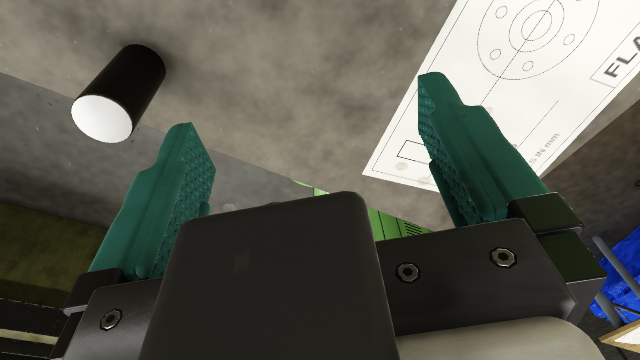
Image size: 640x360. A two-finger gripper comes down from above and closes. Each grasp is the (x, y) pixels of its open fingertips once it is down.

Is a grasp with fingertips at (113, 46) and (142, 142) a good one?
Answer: Yes

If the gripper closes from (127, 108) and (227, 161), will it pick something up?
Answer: No

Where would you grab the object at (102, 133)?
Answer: [[76, 71], [156, 122]]

